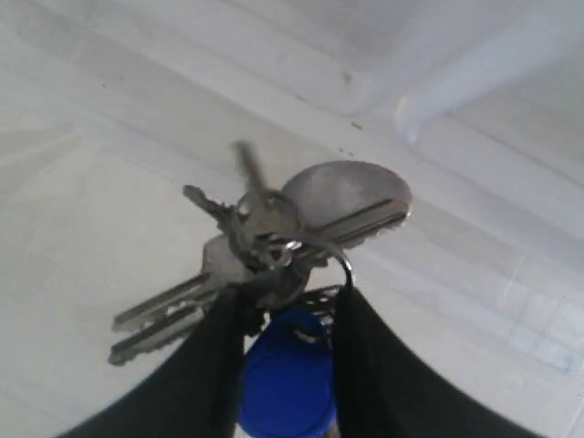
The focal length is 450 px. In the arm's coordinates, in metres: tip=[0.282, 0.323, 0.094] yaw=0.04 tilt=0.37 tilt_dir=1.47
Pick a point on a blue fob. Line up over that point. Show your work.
Blue fob: at (287, 384)
Going straight down, the gripper lands at: (288, 318)
Offset right in the picture ≈ -0.001 m
Offset up in the picture ≈ -0.011 m
Picture right, in the arm's axes = (cos(yaw), sin(yaw)) = (cos(0.04), sin(0.04)) = (0.999, 0.040)
Picture up, in the arm's axes = (-sin(yaw), cos(yaw)) = (-0.040, 0.999)
Move = offset right · picture right + offset up · picture up = -0.001 · (0.999, 0.040) + (-0.011) · (-0.040, 0.999) = (-0.001, -0.011) m
Goal = tip + move = (0.282, 0.323) + (-0.001, -0.011) = (0.281, 0.312) m
Distance to move = √((-0.001)² + (-0.011)²) = 0.011 m
Already lined up (within 0.02 m)? 0.011 < 0.02, so yes
